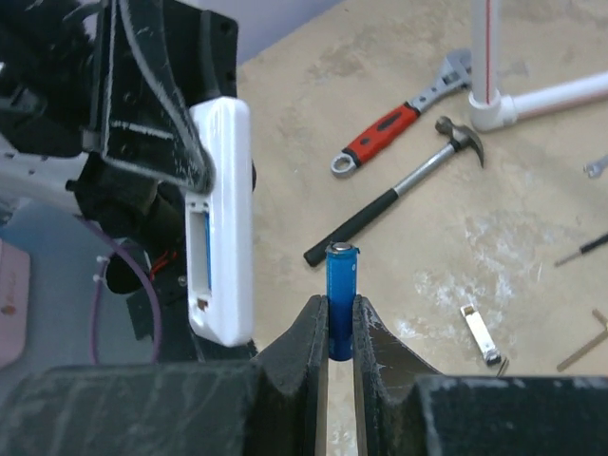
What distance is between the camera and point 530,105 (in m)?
0.440

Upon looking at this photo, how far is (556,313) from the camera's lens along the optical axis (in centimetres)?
34.8

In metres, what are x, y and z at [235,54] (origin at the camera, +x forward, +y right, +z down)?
(0.270, -0.043, -0.111)

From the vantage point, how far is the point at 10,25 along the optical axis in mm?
276

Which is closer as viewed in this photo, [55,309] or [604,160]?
[604,160]

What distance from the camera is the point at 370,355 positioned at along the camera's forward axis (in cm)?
8.7

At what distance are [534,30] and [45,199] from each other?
63.3 centimetres

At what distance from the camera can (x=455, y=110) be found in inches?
19.89

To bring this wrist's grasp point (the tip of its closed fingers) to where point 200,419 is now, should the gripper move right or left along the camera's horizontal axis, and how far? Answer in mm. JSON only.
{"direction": "left", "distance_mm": 22}

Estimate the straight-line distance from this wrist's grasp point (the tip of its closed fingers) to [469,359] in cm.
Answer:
26.6

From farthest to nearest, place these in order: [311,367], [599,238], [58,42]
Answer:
[599,238] > [58,42] > [311,367]

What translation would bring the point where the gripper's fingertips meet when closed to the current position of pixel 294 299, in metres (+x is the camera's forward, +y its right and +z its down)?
(0.308, -0.023, 0.051)

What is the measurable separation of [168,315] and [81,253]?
209 millimetres

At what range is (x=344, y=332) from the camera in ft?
0.334

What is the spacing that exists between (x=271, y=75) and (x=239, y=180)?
51.1cm

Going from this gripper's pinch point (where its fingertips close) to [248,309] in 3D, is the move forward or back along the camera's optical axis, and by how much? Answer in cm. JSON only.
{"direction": "forward", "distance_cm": 7.5}

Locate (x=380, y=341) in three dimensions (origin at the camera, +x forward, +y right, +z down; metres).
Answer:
(0.095, 0.018, 0.027)

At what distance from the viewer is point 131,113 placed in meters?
0.251

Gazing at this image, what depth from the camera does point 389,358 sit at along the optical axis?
8.4 centimetres

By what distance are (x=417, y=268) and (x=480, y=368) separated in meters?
0.115

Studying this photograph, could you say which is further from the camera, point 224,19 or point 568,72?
point 568,72

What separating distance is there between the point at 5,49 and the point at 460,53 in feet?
1.585

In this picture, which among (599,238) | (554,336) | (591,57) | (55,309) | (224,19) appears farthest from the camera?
(55,309)

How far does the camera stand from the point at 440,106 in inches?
20.34

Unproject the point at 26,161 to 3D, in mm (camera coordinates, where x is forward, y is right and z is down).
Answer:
(435, -272, -66)

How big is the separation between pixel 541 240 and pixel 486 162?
11.2 centimetres

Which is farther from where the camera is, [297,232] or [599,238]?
[297,232]
